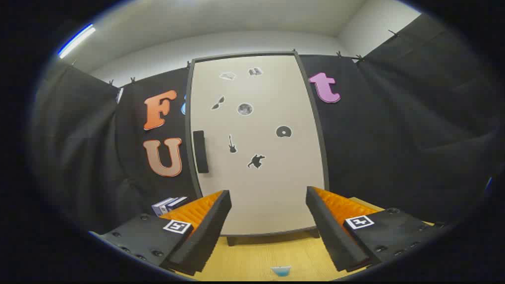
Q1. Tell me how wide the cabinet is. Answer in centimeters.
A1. 42.0 cm

